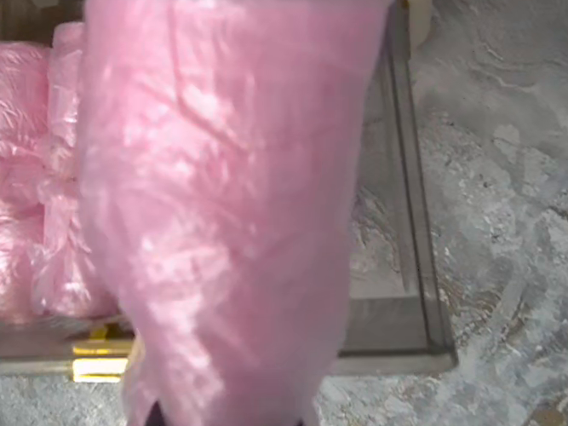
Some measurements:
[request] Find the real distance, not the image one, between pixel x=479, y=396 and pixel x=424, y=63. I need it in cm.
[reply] 14.5
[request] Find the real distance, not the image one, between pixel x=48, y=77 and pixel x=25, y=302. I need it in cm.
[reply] 7.5
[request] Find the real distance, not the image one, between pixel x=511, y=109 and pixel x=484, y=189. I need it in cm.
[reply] 3.8
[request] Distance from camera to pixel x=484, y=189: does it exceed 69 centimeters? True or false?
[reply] false
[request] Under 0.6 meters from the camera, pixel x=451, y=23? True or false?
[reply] true
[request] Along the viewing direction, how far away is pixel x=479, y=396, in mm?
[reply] 280
